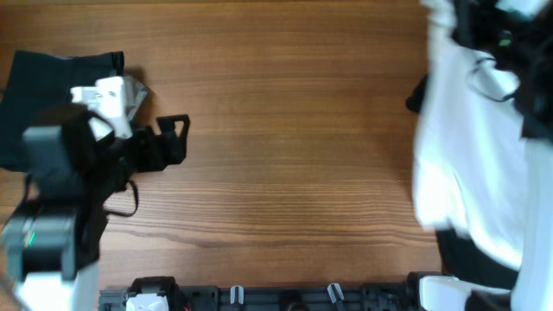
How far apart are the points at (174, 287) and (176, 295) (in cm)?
1.5
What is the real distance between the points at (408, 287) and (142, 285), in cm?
47.2
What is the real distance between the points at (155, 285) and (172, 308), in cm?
5.5
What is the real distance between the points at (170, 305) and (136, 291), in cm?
6.5
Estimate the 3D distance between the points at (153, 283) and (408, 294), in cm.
45.3
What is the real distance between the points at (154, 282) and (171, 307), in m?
0.054
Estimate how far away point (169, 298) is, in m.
0.691
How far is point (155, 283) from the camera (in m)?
0.695
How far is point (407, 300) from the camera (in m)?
0.714
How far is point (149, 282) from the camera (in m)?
0.701
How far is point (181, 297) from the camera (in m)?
0.738
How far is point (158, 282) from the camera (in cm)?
69.9
